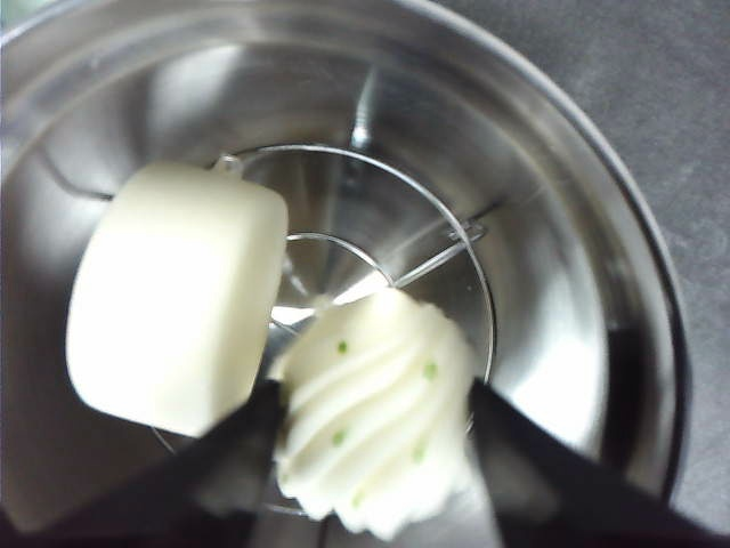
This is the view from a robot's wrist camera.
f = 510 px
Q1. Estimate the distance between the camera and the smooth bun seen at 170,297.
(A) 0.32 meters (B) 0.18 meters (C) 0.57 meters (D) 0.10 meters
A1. (D) 0.10 meters

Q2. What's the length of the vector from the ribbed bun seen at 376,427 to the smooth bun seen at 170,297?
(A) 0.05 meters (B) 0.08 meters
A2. (A) 0.05 meters

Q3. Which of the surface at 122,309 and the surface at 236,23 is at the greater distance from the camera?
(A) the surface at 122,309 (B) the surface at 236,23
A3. (B) the surface at 236,23

